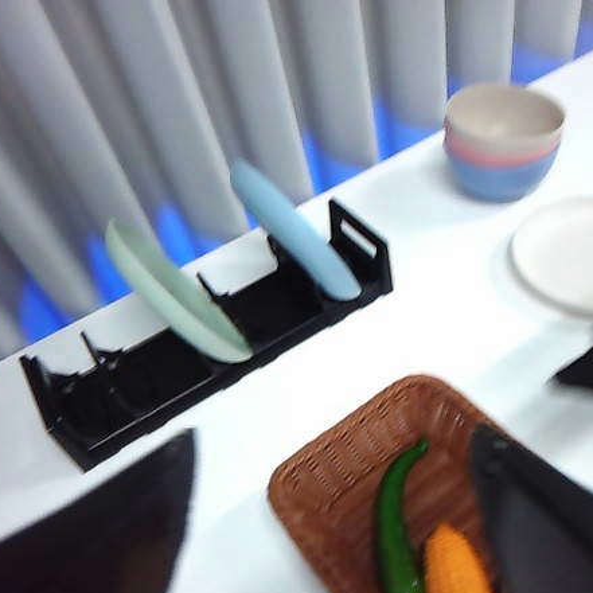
### What's the approach-axis offset to the basket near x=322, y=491 from the fingertips? A rough figure will do.
~355mm

### Seen from my wrist camera, is the basket above or below my line, and how far? A rough figure will do.
down: 268mm

### How far laterally do the gripper fingers have to travel to be aligned with the basket? A rough figure will do.
left: 11mm

